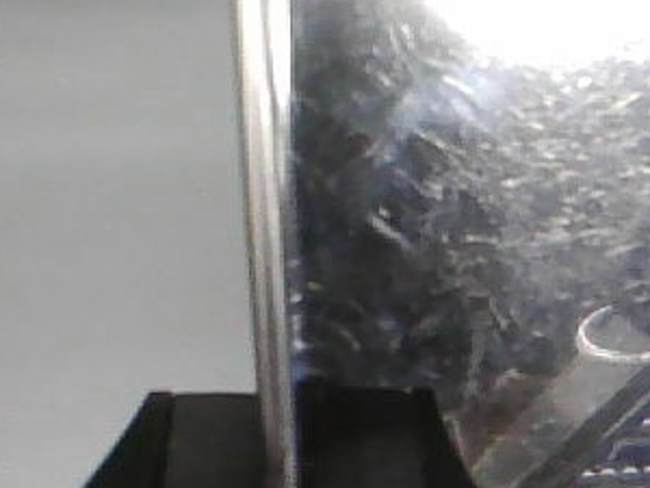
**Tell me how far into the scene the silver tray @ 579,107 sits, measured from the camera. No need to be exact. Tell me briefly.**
Looks like 17 cm.

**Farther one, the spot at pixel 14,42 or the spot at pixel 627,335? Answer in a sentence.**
I think the spot at pixel 14,42.

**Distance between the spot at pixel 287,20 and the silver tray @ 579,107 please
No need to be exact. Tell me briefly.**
Around 5 cm, point to point.

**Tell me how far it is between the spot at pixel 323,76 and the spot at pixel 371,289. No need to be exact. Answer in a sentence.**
I'd say 3 cm.

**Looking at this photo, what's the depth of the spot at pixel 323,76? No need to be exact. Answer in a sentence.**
It's about 16 cm away.

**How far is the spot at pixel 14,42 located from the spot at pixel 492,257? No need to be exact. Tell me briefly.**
Roughly 159 cm.

